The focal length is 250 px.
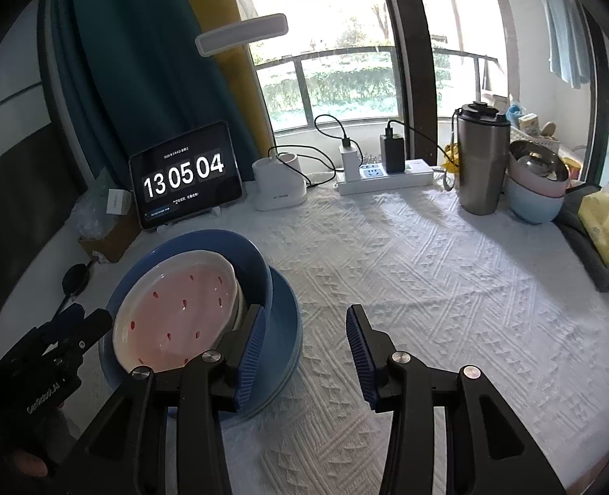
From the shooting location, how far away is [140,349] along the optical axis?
0.156 metres

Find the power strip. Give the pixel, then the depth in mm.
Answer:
(384, 177), 411 mm

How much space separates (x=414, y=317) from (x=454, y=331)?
1.82 inches

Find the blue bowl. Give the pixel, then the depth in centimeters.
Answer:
(245, 249), 19.3 centimeters

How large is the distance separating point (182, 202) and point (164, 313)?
12.75 inches

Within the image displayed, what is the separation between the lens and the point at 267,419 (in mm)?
174

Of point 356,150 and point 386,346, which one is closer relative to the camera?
point 386,346

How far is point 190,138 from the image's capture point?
43.8 centimetres

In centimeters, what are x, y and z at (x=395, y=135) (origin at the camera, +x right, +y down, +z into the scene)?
(16.3, -20.0, 38.5)

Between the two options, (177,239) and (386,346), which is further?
(177,239)

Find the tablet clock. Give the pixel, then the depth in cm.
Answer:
[186, 177], 45.0 cm

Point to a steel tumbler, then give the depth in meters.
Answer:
[482, 161], 0.262 meters

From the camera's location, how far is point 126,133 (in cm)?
43.7

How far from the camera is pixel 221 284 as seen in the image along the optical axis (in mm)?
199

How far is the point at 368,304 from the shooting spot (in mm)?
250

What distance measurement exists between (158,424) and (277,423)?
0.495 ft

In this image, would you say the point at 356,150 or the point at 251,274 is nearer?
the point at 251,274

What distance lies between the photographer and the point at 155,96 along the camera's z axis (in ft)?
1.276

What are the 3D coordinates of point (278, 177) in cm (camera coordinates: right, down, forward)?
(-4.9, -13.0, 44.4)

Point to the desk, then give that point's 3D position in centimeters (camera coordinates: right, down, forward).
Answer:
(428,272), at (14.6, 3.0, 26.2)

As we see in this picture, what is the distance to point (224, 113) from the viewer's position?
1.389 ft

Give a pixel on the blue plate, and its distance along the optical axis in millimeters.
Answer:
[287,328], 217 millimeters

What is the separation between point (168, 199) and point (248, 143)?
207 millimetres
